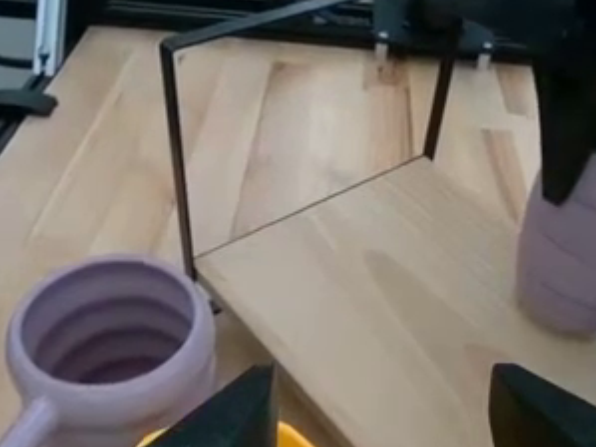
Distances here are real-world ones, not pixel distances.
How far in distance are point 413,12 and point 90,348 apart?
518 mm

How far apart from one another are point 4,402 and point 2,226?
154mm

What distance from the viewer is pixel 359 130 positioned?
0.589 meters

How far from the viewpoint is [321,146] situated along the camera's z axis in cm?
56.6

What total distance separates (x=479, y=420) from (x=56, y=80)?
50.2cm

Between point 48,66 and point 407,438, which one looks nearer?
point 407,438

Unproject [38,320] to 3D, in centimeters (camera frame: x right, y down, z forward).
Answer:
(-11.3, 4.3, 28.5)

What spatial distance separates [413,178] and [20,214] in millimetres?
286

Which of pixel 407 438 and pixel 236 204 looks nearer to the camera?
pixel 407 438

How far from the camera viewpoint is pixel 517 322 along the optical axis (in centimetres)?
36.3

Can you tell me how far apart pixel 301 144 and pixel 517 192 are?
18.7 centimetres

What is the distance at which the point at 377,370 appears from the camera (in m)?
0.336

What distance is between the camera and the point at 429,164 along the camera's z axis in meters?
0.471

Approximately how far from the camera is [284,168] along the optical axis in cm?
54.1

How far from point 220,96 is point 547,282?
38.4cm

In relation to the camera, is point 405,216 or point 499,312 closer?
point 499,312

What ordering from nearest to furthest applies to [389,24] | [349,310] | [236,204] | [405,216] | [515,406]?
1. [515,406]
2. [349,310]
3. [405,216]
4. [236,204]
5. [389,24]

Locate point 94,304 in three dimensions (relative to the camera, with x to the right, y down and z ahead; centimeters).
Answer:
(-9.5, 3.8, 30.6)

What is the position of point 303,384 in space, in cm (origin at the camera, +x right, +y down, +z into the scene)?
(0.4, 8.3, 32.8)

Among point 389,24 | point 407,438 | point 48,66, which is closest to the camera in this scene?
point 407,438

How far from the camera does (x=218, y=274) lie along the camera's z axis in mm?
384

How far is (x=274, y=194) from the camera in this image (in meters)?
0.512

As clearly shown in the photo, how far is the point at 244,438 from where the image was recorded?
76 mm
